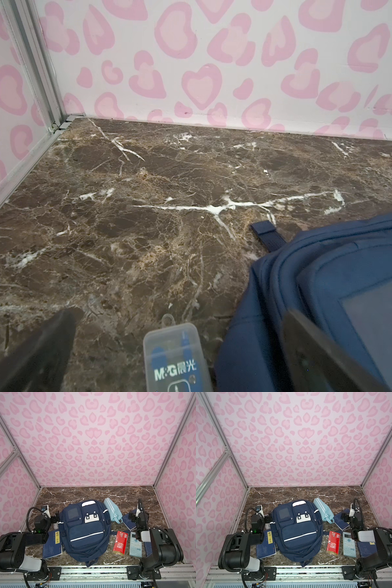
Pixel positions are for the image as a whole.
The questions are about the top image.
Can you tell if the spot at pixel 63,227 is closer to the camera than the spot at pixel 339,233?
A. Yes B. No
B.
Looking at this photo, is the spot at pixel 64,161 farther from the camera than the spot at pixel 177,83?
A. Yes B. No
B.
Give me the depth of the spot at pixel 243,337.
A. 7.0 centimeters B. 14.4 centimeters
B.
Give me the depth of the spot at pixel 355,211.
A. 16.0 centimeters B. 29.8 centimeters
B.
